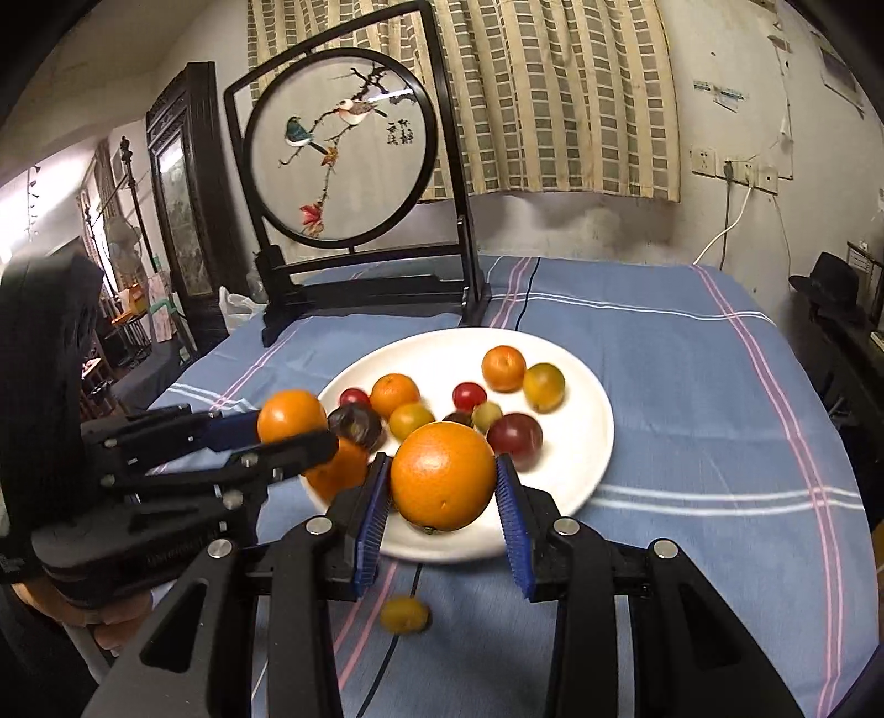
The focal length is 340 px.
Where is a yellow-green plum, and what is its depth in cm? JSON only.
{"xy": [545, 387], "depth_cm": 27.8}
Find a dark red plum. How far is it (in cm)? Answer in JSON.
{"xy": [515, 435], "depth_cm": 23.0}
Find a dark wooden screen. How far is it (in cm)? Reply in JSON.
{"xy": [354, 166], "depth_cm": 37.8}
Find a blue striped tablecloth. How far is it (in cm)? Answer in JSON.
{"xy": [691, 398], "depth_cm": 27.0}
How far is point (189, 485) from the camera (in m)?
0.086
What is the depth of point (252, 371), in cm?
43.8
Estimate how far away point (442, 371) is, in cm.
35.7
